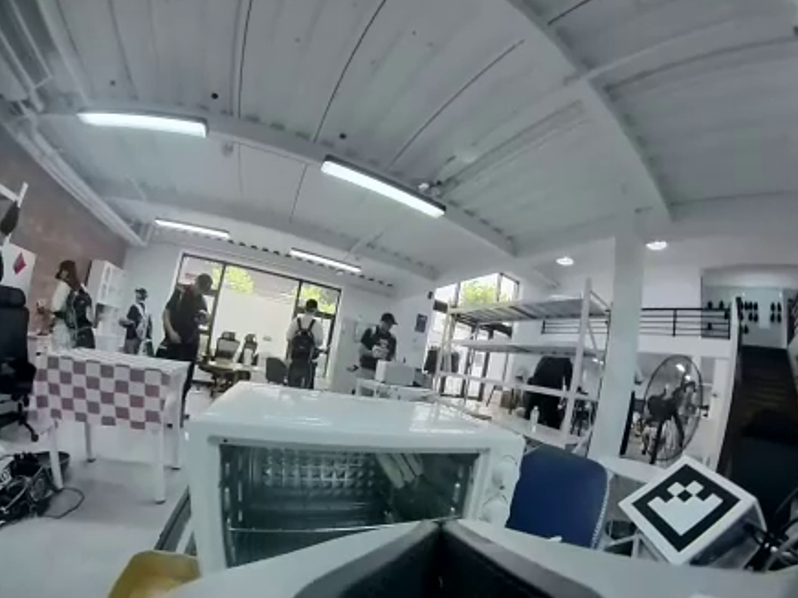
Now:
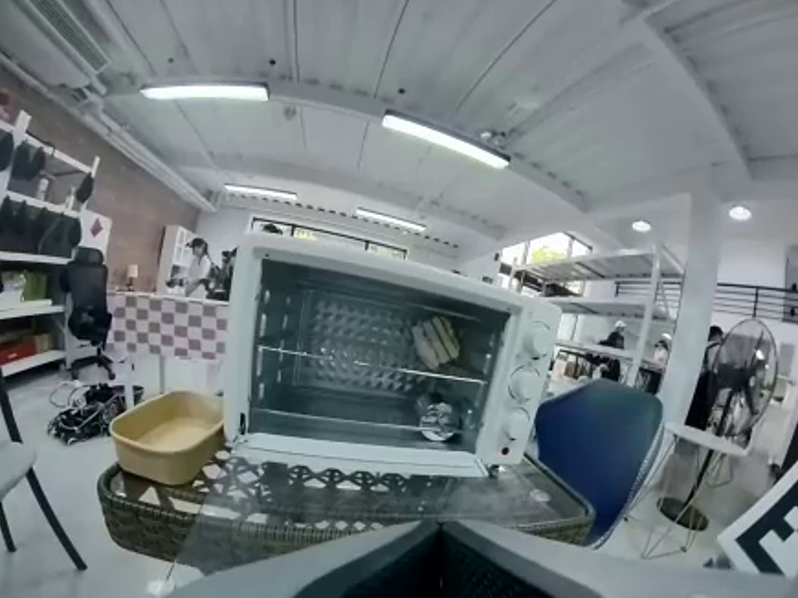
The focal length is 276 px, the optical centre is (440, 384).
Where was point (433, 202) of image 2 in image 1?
[369, 245]
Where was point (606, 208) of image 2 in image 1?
[534, 251]
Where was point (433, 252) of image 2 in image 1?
[368, 290]
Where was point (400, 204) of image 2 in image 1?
[336, 246]
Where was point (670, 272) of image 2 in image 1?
[597, 312]
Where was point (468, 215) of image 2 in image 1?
[403, 257]
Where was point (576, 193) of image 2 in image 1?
[507, 238]
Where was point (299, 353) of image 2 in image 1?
[256, 476]
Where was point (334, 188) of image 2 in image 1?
[269, 227]
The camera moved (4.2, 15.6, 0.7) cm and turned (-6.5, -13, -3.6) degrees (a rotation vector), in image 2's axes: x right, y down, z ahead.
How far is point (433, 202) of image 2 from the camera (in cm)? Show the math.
Same point in image 1: (369, 245)
Lens distortion: too large to triangulate
Estimated depth ≈ 403.5 cm
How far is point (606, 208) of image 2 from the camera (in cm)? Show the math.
Same point in image 1: (534, 251)
Lens distortion: too large to triangulate
Estimated depth ≈ 263.4 cm
